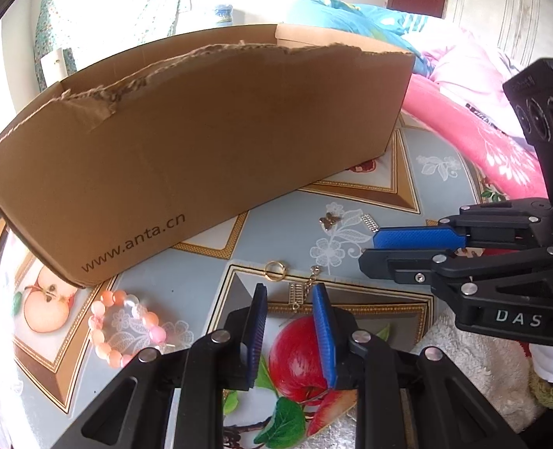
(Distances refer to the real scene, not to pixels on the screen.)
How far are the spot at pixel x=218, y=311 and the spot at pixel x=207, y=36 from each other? Approximately 0.291 m.
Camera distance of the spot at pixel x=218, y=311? The depth is 0.117 m.
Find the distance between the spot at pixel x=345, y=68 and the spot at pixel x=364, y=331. roughly 0.133 m
